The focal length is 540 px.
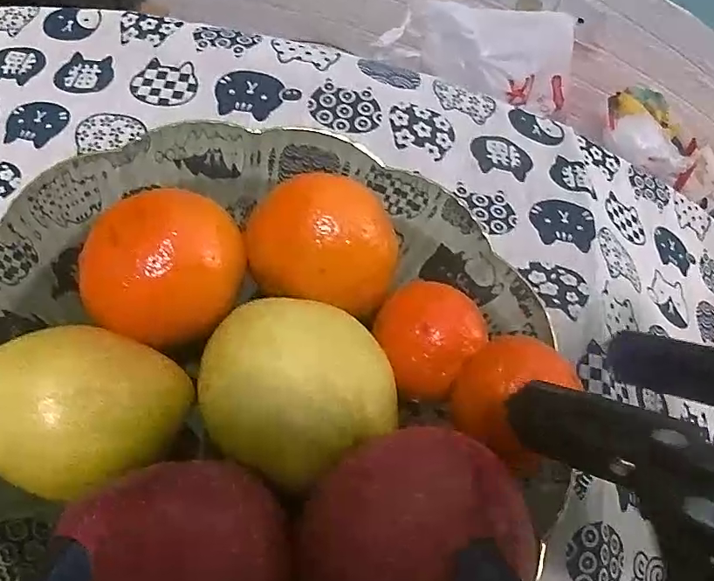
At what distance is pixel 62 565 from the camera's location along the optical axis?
82mm

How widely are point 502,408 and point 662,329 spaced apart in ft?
0.668

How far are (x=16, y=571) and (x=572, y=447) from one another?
0.628 ft

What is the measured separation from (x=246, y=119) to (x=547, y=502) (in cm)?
24.8

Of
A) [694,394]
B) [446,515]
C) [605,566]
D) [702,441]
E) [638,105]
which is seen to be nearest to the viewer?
[702,441]

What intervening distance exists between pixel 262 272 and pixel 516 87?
61.7 cm

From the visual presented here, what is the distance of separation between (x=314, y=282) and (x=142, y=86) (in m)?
0.188

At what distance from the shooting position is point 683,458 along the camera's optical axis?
0.092 m

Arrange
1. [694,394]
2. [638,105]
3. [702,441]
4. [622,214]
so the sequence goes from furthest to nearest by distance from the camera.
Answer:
[638,105], [622,214], [694,394], [702,441]

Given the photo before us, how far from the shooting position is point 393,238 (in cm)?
21.6

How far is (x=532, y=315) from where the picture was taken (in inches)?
8.41

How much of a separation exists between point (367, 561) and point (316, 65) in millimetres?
282

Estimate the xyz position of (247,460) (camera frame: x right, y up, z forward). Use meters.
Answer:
(-0.033, -0.052, 0.155)

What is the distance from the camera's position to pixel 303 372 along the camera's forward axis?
0.527 ft

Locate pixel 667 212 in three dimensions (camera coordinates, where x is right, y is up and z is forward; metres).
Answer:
(0.235, 0.069, 0.355)

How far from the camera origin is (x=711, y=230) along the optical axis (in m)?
0.365

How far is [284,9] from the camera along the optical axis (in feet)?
2.654

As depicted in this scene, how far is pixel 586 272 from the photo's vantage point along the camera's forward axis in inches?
10.85

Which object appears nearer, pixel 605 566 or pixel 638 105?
pixel 605 566

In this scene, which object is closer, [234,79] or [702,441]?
[702,441]

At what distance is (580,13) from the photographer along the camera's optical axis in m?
0.722

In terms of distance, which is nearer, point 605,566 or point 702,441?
point 702,441

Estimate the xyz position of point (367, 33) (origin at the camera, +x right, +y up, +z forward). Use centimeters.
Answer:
(3.1, 43.5, 83.3)
